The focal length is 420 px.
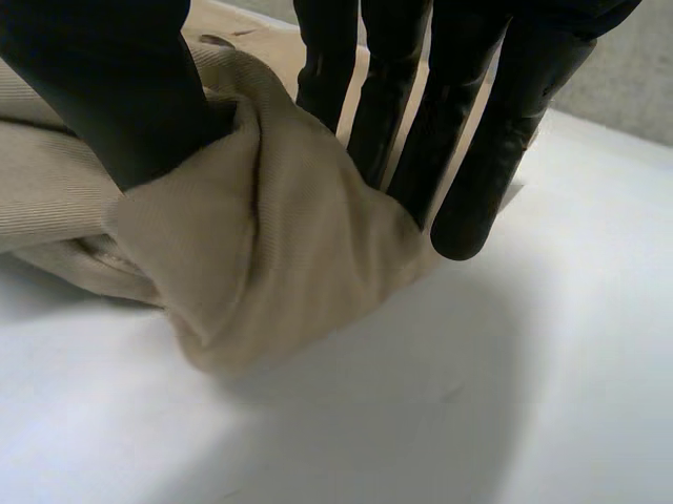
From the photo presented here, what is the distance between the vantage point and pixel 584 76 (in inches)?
20.44

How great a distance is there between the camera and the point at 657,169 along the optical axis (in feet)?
1.234

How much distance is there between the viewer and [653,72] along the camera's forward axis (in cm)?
48.0

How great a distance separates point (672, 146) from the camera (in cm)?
49.0
